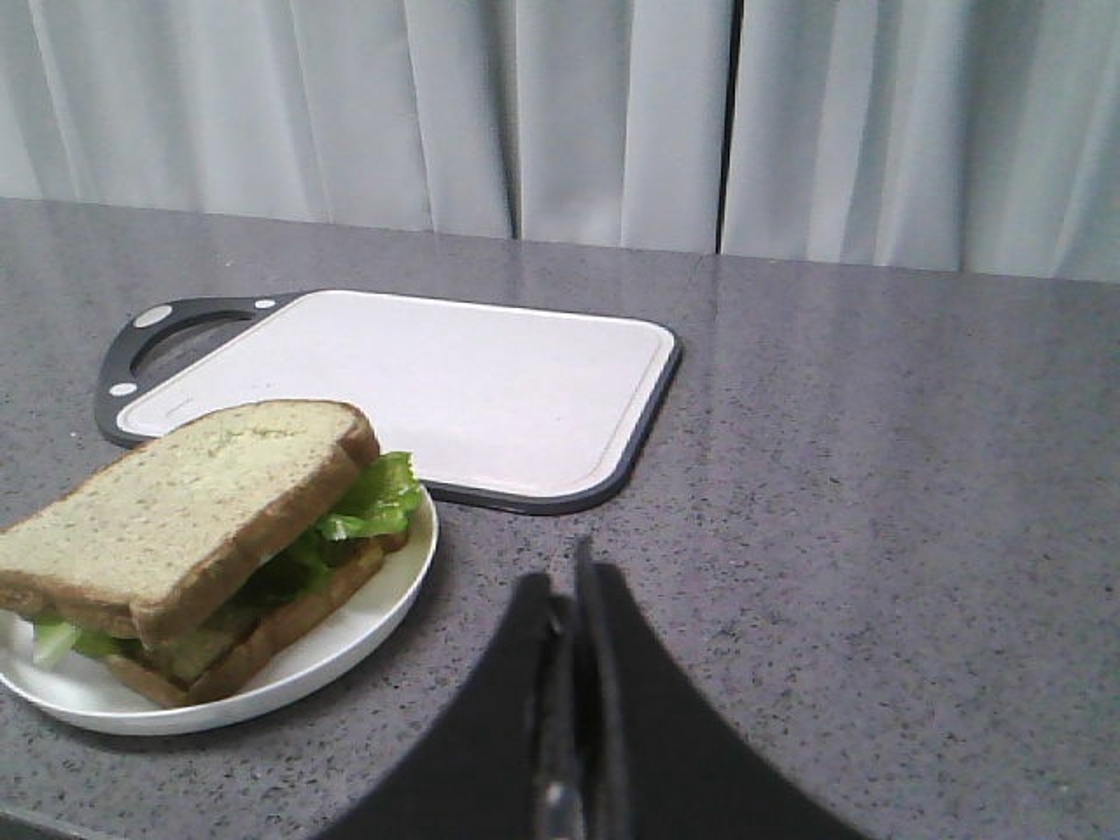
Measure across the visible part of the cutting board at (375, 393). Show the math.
Real span: about 35.7 cm
Endpoints: (104, 365), (649, 423)
Apparent span = sqrt((649 - 104)^2 + (423 - 365)^2) = 548 px
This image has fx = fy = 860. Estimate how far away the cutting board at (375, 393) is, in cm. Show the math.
Depth = focal length * real span / apparent span = 860 * 35.7 / 548 = 56.0 cm
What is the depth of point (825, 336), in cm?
61.5
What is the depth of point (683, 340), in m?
0.61
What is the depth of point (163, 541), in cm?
30.8
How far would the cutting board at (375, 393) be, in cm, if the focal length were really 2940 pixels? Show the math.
Depth = focal length * real span / apparent span = 2940 * 35.7 / 548 = 191.5 cm
